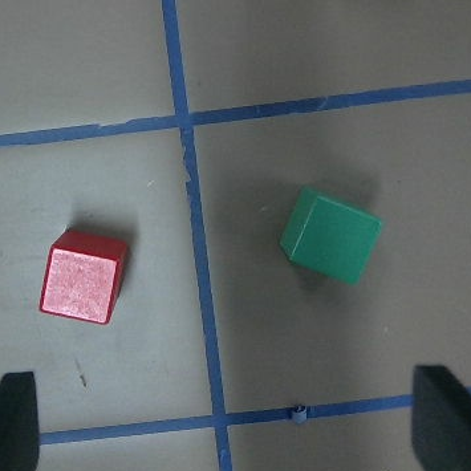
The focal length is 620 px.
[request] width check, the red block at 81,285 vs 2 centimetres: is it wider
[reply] yes
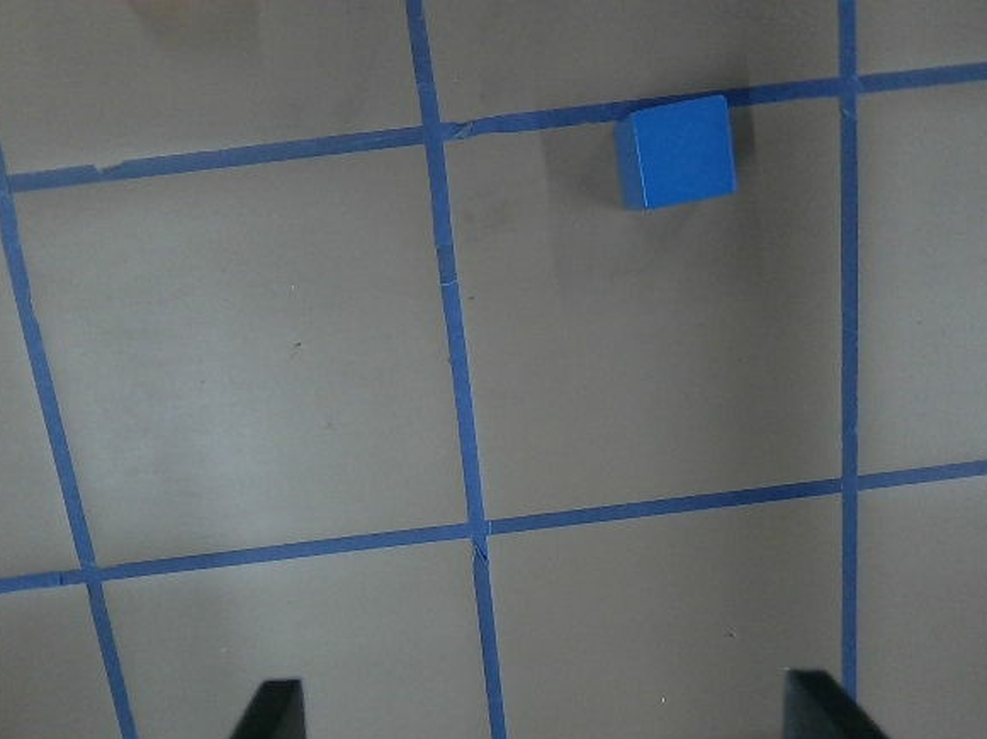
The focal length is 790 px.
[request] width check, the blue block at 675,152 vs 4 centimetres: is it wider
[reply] yes
